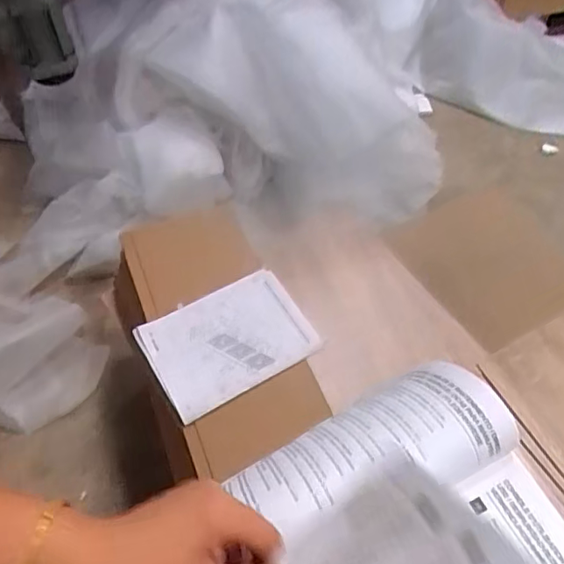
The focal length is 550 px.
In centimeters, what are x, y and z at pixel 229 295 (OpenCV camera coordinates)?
(-10.0, 2.6, 103.4)

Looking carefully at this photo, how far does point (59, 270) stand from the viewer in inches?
55.13

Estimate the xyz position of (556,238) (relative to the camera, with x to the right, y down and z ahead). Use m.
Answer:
(0.799, -0.126, 1.594)

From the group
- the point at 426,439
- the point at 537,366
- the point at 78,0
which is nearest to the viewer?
the point at 426,439

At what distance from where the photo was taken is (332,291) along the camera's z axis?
1.277 m

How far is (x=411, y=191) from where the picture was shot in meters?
1.563

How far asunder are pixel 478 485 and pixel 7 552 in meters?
0.324

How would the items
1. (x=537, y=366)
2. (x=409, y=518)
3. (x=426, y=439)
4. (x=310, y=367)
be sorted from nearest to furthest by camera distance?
(x=409, y=518) → (x=426, y=439) → (x=537, y=366) → (x=310, y=367)

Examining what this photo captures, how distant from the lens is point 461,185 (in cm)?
172.0

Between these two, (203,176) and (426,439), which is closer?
(426,439)

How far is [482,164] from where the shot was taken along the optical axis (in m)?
1.698

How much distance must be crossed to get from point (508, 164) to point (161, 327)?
123.3cm

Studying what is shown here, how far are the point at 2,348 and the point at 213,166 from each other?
71.9 centimetres

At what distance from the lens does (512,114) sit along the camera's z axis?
1833mm

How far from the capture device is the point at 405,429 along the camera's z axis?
0.425 metres

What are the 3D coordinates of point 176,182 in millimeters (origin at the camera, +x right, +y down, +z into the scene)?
(-290, -273, 1506)

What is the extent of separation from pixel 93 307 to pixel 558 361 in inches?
47.22

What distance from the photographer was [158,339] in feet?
3.169

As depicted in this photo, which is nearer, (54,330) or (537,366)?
(537,366)

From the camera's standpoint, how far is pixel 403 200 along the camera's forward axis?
1569mm

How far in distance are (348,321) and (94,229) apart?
2.390 ft

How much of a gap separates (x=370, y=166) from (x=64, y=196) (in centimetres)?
81.5
